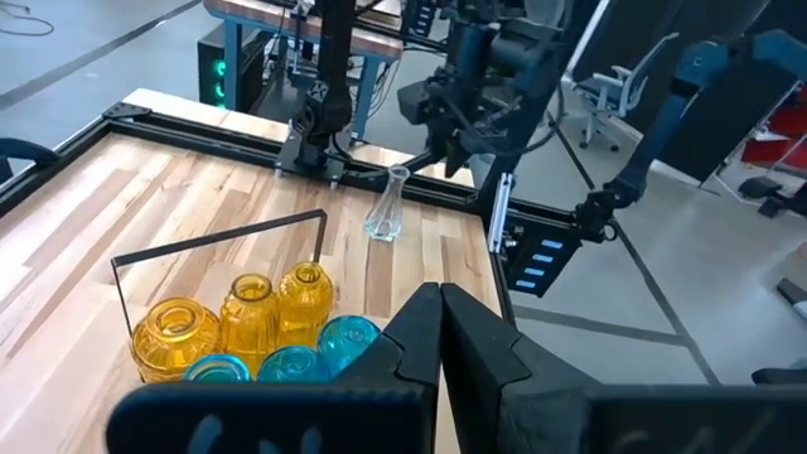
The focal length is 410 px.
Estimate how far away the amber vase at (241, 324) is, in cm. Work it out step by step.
True span ≈ 5.0 cm
Edges: (221, 324), (276, 324)
Apparent span = 276 - 221 = 55 px
Distance = focal length × true span / apparent span = 410 × 5.0 / 55 = 37.3 cm
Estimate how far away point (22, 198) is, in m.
0.577
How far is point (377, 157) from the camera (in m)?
0.923
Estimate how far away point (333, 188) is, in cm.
80.0
